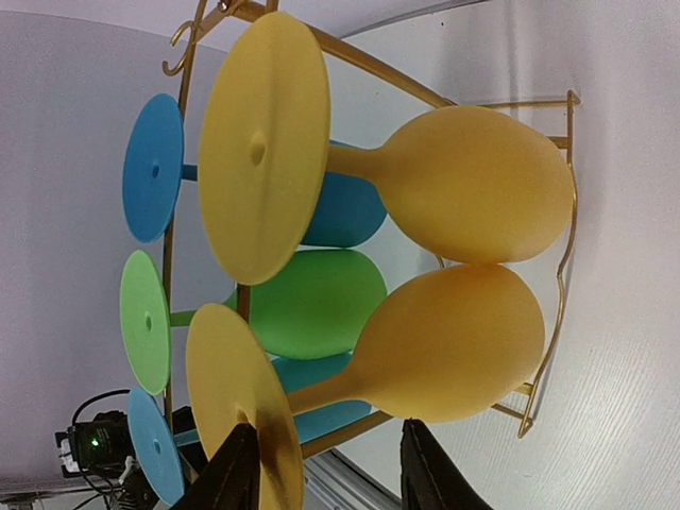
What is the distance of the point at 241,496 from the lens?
0.244 ft

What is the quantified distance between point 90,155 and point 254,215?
690 mm

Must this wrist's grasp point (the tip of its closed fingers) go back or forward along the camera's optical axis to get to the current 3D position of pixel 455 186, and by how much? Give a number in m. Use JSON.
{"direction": "forward", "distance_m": 0.032}

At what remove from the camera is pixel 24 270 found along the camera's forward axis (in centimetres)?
54.1

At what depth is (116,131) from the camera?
61.4 centimetres

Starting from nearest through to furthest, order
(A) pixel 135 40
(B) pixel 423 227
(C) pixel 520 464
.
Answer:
(B) pixel 423 227 < (C) pixel 520 464 < (A) pixel 135 40

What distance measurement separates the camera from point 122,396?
706mm

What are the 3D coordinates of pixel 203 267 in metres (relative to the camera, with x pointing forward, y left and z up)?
(0.796, 0.294, -0.027)

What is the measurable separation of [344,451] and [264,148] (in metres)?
0.579

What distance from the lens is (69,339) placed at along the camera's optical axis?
0.620 meters

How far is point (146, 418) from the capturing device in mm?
183

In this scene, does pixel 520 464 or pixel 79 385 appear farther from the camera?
pixel 79 385

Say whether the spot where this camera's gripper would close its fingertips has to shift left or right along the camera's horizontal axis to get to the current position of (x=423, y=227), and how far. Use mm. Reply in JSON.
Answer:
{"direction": "right", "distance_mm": 35}

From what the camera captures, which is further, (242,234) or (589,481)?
(589,481)

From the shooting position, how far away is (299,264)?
23.4cm

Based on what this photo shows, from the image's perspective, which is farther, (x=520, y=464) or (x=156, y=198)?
(x=520, y=464)

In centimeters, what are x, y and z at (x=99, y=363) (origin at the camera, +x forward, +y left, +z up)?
(66.9, 51.4, -23.9)

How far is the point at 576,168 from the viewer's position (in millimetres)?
302

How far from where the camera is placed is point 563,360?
309 millimetres

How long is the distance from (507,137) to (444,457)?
0.408 feet

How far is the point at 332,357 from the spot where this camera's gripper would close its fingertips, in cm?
16.2

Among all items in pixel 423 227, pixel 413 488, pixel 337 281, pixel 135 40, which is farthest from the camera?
pixel 135 40

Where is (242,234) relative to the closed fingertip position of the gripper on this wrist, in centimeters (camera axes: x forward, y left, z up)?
(1.6, 2.7, 5.9)

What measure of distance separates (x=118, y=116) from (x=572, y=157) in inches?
29.79

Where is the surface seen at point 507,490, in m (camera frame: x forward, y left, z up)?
(0.337, -0.206, -0.278)

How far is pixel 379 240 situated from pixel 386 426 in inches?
10.61

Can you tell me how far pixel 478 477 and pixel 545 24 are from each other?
54.1 centimetres
